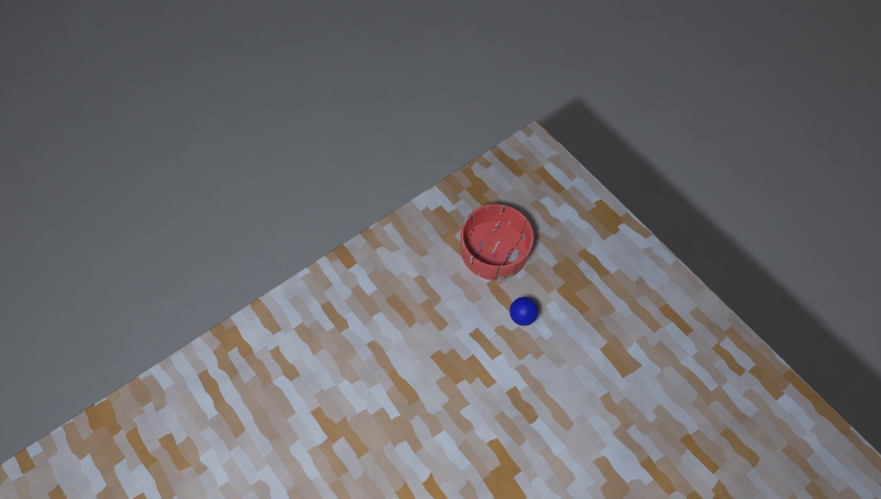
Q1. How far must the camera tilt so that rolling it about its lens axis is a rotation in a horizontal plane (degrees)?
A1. ~27 degrees

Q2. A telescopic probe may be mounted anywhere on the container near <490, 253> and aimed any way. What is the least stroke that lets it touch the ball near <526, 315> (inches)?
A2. ~1.7 inches

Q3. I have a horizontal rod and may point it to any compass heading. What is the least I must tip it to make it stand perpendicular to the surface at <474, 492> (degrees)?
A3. ~90 degrees

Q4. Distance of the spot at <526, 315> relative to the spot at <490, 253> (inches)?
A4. ~5.1 inches

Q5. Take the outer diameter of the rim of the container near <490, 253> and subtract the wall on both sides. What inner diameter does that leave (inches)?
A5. ~4.0 inches

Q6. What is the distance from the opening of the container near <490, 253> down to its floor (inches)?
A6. ~1.7 inches

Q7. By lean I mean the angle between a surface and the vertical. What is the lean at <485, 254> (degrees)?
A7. ~90 degrees

